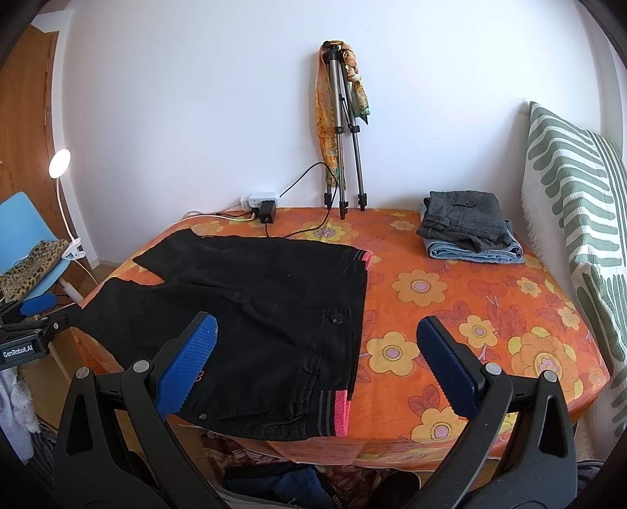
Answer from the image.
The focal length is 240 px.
- I'd like the distance from the camera to pixel x=131, y=344.
a) 81.0 cm
b) 17.9 cm
c) 29.6 cm
d) 49.0 cm
- c
- How far off is the waistband at x=339, y=411 from pixel x=385, y=115?
a) 150.7 cm
b) 69.4 cm
- b
- Which is at less depth: the tripod at x=340, y=130 or the waistband at x=339, y=411?
a) the waistband
b) the tripod
- a
- What's the distance from my viewpoint to pixel x=127, y=111?
a) 32.3 cm
b) 21.8 cm
c) 71.0 cm
d) 47.9 cm
- c
- What distance separates pixel x=279, y=99 from the tripod at x=340, y=130?
a) 10.8 cm
b) 23.2 cm
- b
- what depth is pixel x=189, y=271 at
a) 80.3 cm
b) 27.6 cm
c) 47.1 cm
- c
- is pixel x=295, y=104 closer than 30 cm to the camera
a) Yes
b) No
- b
- Could you work out the distance between pixel x=189, y=271 and pixel x=127, y=111?
a) 156.3 cm
b) 90.7 cm
- b
